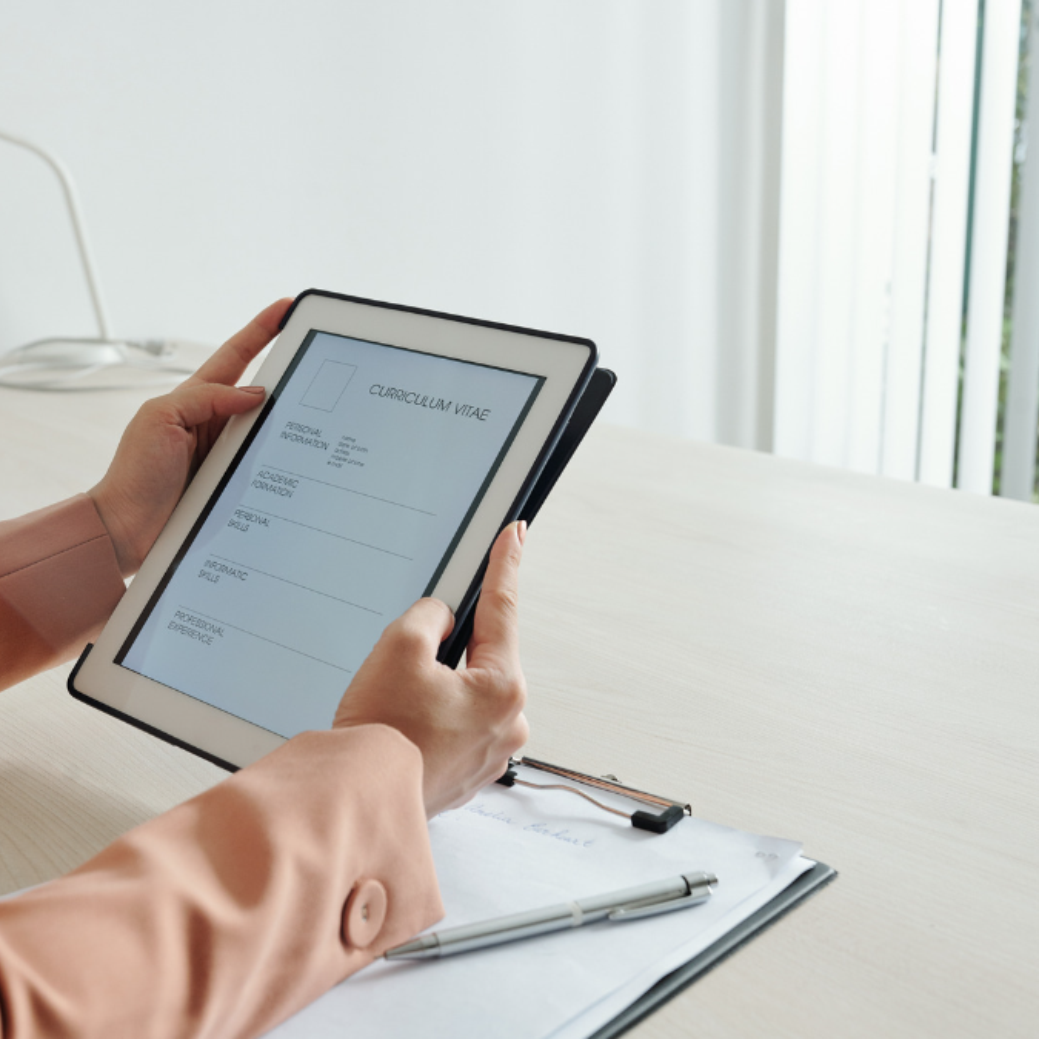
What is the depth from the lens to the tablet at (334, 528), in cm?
57.6
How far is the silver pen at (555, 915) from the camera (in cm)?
46.3
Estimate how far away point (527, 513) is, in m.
0.546
